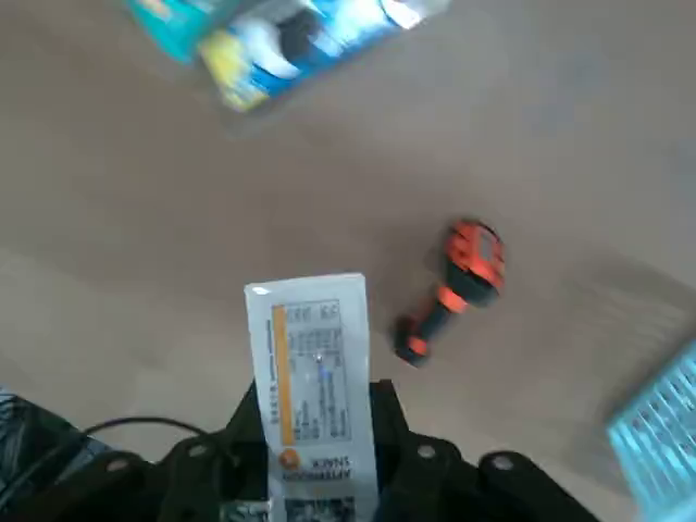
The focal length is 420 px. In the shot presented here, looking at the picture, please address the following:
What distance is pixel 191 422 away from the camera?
2.446ft

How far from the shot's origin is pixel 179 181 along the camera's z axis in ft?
1.82

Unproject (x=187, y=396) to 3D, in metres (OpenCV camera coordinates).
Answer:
(-0.281, 0.225, 0.719)

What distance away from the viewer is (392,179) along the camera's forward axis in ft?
1.73

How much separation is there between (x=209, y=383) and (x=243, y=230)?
29.0 cm

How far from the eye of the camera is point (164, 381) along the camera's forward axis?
2.327 ft

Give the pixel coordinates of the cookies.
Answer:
(309, 365)

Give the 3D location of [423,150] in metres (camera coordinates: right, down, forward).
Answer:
(0.087, -0.139, 0.509)

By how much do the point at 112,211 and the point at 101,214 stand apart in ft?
0.06

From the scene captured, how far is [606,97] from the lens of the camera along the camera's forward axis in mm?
465

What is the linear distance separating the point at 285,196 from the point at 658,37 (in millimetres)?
448

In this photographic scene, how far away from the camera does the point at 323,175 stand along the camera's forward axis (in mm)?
533

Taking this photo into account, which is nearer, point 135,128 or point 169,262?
point 135,128

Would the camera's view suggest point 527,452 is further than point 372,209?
Yes

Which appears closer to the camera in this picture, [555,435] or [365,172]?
[365,172]

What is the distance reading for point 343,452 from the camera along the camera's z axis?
0.373ft

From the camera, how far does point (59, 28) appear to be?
1.603 feet

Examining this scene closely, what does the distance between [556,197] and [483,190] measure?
9.0 cm
